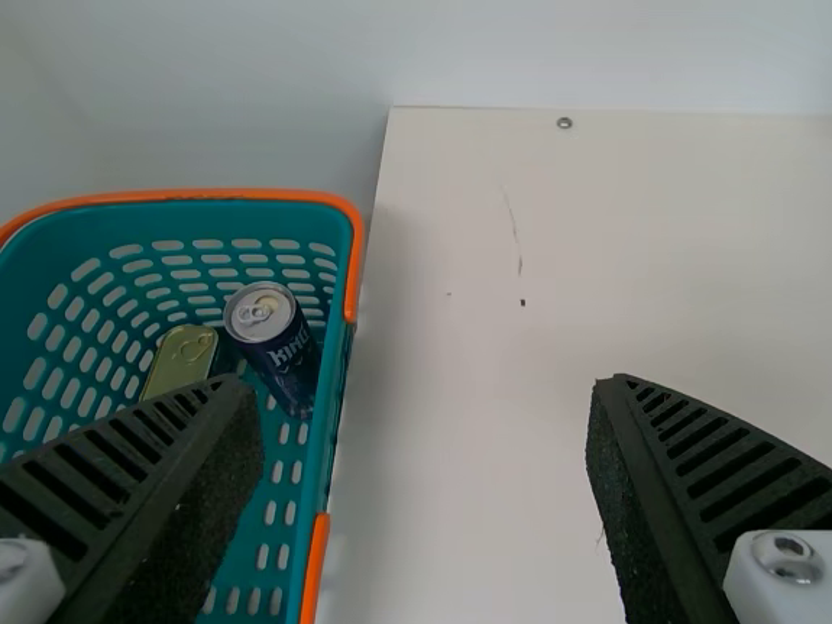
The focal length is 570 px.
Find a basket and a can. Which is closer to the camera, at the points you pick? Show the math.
Basket: pixel (330, 420), depth ≈ 34.2 cm
Can: pixel (277, 340), depth ≈ 41.9 cm
Depths: 34.2 < 41.9
Closer to the camera: basket
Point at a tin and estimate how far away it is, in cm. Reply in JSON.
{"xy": [181, 358], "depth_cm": 53.1}
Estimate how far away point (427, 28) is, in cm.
48.5
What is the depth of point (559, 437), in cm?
38.8
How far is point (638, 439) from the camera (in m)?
0.097
